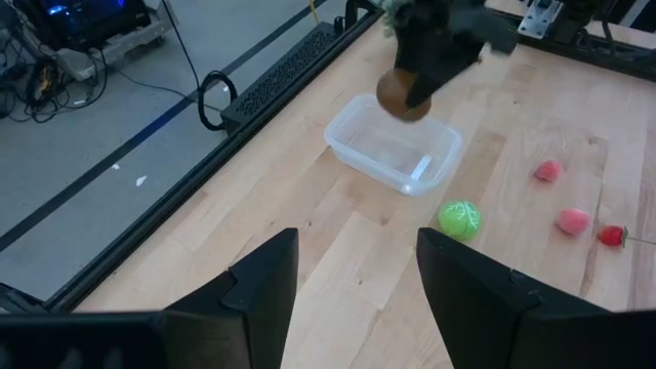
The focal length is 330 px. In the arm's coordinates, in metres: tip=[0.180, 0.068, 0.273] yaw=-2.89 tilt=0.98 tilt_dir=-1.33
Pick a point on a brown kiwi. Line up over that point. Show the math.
Brown kiwi: at (395, 82)
Where the gripper would land: below the image
Offset right in the image ≈ 0.059 m
Offset up in the image ≈ 0.247 m
Image right, in the arm's axes = (cos(yaw), sin(yaw)) = (cos(-2.89), sin(-2.89)) = (-0.969, -0.249)
Image up, in the arm's axes = (-sin(yaw), cos(yaw)) = (0.249, -0.969)
Move = offset right · image right + offset up · image up = 0.059 · (-0.969, -0.249) + 0.247 · (0.249, -0.969) = (0.004, -0.254) m
Goal = tip + move = (0.180, 0.068) + (0.004, -0.254) = (0.184, -0.186) m
Distance to move = √(0.004² + (-0.254)²) = 0.254 m
Lined up to begin with (within 0.02 m)? 0.254 ≥ 0.02, so no
